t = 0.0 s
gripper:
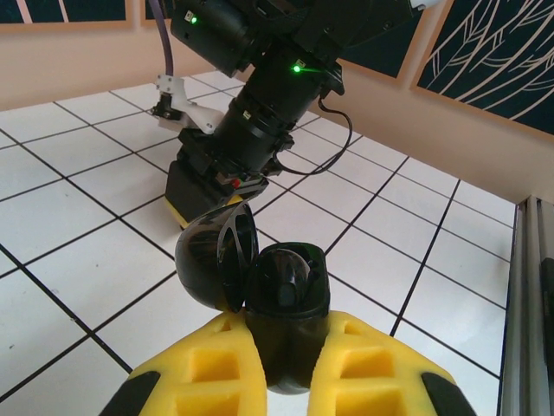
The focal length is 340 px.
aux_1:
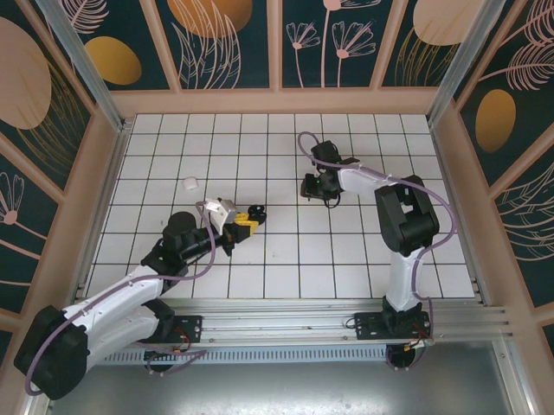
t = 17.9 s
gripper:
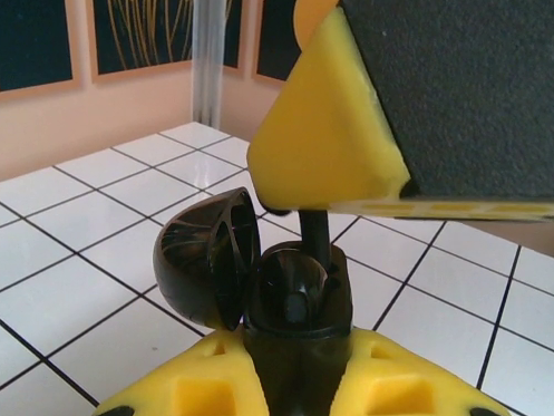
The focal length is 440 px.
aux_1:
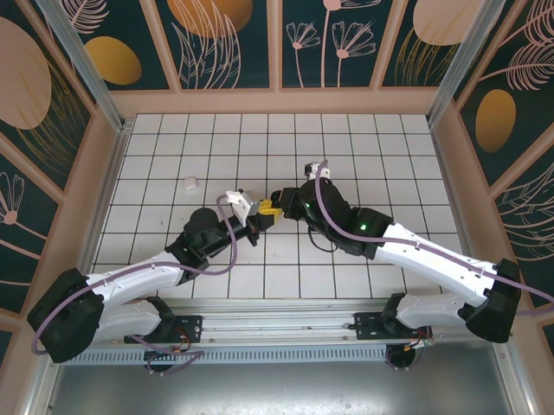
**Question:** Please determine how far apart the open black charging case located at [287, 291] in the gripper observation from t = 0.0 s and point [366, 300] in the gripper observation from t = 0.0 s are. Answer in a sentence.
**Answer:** In the real scene, the open black charging case located at [287, 291] in the gripper observation from t = 0.0 s and point [366, 300] in the gripper observation from t = 0.0 s are separated by 30.1 cm, point to point.

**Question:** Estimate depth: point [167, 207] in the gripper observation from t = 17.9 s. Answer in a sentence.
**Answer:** The depth of point [167, 207] in the gripper observation from t = 17.9 s is 57.4 cm.

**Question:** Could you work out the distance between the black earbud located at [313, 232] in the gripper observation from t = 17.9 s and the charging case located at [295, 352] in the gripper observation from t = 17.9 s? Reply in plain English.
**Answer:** Straight-line distance, the black earbud located at [313, 232] in the gripper observation from t = 17.9 s to the charging case located at [295, 352] in the gripper observation from t = 17.9 s: 2.5 cm.

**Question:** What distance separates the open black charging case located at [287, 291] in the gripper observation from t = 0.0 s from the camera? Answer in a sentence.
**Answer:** The photo places the open black charging case located at [287, 291] in the gripper observation from t = 0.0 s at a depth of 7.7 cm.

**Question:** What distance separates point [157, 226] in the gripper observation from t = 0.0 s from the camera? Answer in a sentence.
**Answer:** In camera coordinates, point [157, 226] in the gripper observation from t = 0.0 s has a depth of 37.7 cm.

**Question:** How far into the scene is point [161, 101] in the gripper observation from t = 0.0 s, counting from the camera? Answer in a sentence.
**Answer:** From the lens, point [161, 101] in the gripper observation from t = 0.0 s is about 33.0 cm away.

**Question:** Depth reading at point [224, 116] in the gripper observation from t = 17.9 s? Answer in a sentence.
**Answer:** Point [224, 116] in the gripper observation from t = 17.9 s is at a depth of 87.9 cm.

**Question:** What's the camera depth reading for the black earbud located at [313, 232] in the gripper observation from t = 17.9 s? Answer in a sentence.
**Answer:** The black earbud located at [313, 232] in the gripper observation from t = 17.9 s sits 9.2 cm from the camera.

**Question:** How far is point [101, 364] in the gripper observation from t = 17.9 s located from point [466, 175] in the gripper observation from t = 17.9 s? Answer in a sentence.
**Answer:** distance from point [101, 364] in the gripper observation from t = 17.9 s to point [466, 175] in the gripper observation from t = 17.9 s is roughly 36.2 cm

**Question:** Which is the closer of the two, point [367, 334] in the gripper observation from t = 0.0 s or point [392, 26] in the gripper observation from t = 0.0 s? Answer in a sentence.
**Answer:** Measured from the camera, the closer of point [367, 334] in the gripper observation from t = 0.0 s and point [392, 26] in the gripper observation from t = 0.0 s is point [367, 334] in the gripper observation from t = 0.0 s.

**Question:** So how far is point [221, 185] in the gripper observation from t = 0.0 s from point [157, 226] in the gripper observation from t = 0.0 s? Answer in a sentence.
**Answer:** The segment joining point [221, 185] in the gripper observation from t = 0.0 s and point [157, 226] in the gripper observation from t = 0.0 s has a length of 11.9 cm.

